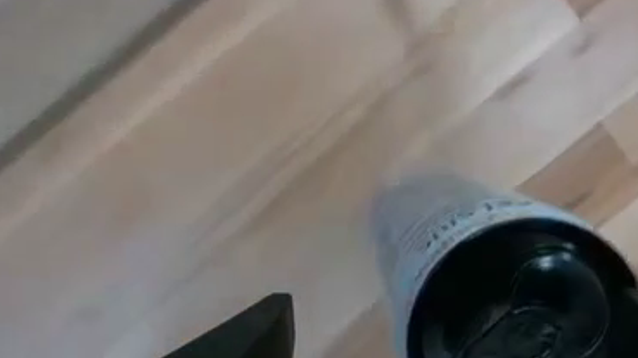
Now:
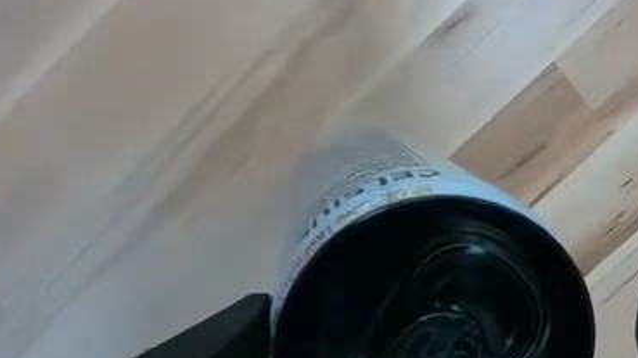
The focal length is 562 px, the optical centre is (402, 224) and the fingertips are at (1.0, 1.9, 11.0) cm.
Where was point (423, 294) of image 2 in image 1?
[519, 291]
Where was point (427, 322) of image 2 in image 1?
[521, 314]
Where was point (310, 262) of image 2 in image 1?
[440, 262]
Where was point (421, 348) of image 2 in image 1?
[515, 334]
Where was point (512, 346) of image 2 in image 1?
[585, 337]
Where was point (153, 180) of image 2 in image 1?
[241, 204]
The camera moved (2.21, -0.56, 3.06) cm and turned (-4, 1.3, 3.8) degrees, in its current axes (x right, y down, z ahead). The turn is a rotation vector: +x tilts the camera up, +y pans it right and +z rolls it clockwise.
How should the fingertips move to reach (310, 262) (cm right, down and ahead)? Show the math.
In image 1: (440, 262)
Lens distortion: small
Without the rotation = (440, 262) rotated by (4, -1.3, -3.8) degrees = (428, 221)
Parallax in x = 428 − 310 = 118 px
Pixels from centre = 428 − 402 = 26 px
Depth = (focal length × move right − pixels from centre × move ahead) ÷ parallax = (562 × 2.21 − 26 × 3.06) ÷ 118 = (1242.02 − 79.56) ÷ 118 = 1162.46 ÷ 118 = 9.9 cm
Right of the camera = (x − centre x) × depth ÷ focal length = (310 − 402) × 9.9 ÷ 562 = -1.6 cm
Down from the camera = (y − centre y) × depth ÷ focal length = (262 − 224) × 9.9 ÷ 562 = 0.7 cm
From the fingertips = (right, down, depth) − fingertips = (-1.6, 0.7, 9.9) − (1.0, 1.9, 11.0) = (-2.6, -1.2, -1.1) cm
Would the fingertips close on that exact spot? maybe
